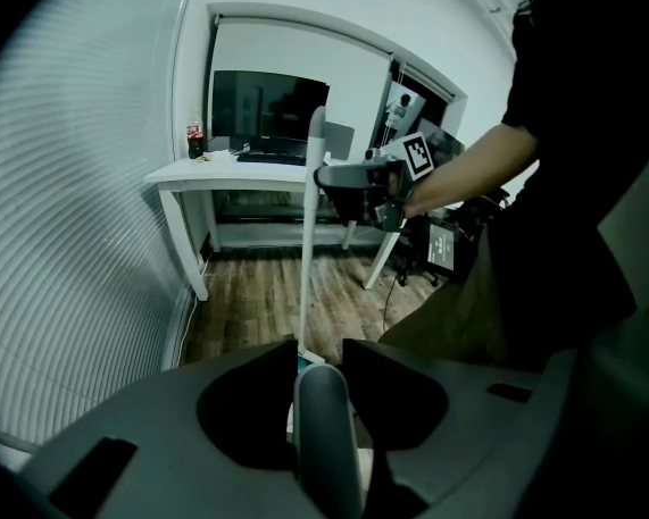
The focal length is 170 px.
Question: Estimate depth: the spot at 401,287. Roughly is fine.
Answer: about 134 cm

Question: Estimate depth: the spot at 280,239. Roughly is fine.
Answer: about 142 cm

Question: Estimate depth: the spot at 247,143. Roughly is fine.
Answer: about 87 cm

